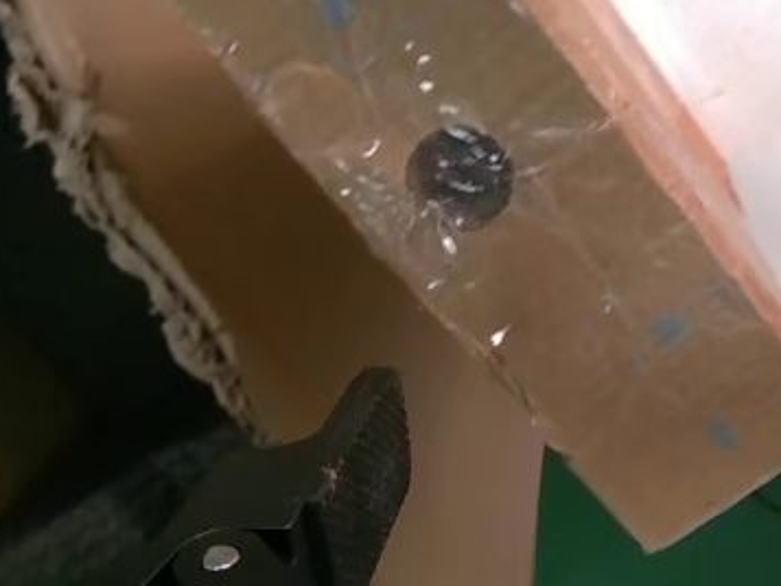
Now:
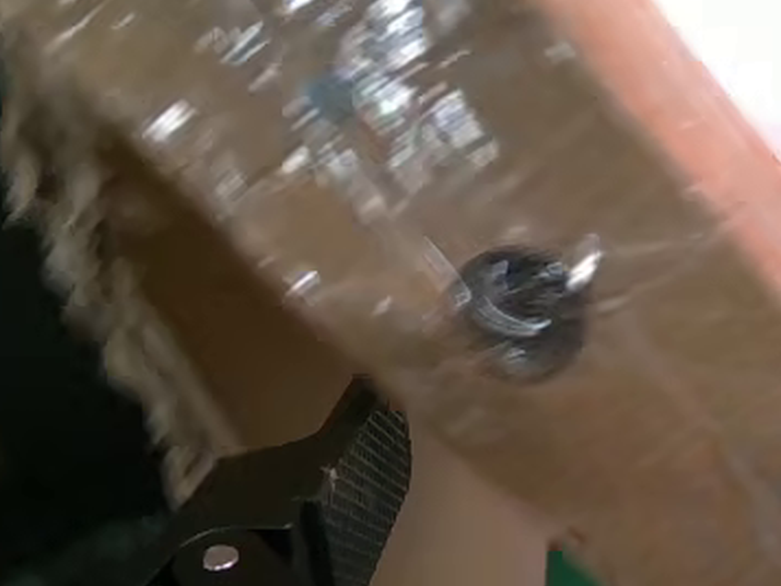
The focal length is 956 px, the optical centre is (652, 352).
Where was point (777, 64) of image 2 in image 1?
out of view
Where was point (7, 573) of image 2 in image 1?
[84, 495]
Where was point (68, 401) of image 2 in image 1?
[125, 353]
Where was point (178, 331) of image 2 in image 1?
[161, 228]
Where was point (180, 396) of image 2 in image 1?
[167, 279]
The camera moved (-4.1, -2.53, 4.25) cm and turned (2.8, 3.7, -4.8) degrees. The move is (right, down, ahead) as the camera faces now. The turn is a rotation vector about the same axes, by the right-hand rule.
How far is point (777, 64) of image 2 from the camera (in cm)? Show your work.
Same point in image 1: out of view, so can't triangulate
Estimated depth ≈ 36.2 cm
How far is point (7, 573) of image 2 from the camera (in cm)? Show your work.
Same point in image 1: (84, 495)
Lens distortion: small
Corrected for the turn = (84, 495) rotated by (-2.8, -3.7, 4.8) degrees = (-20, 497)
Disparity in y = 497 - 573 = -76 px
Pixels from centre = 497 - 352 = 145 px
Depth = (focal length * move down - pixels from centre * move ahead) / disparity = (956 * (-2.53) - 145 * 4.25) / (-76) = (-2418.68 - 616.25) / (-76) = -3034.93 / (-76) = 39.9 cm
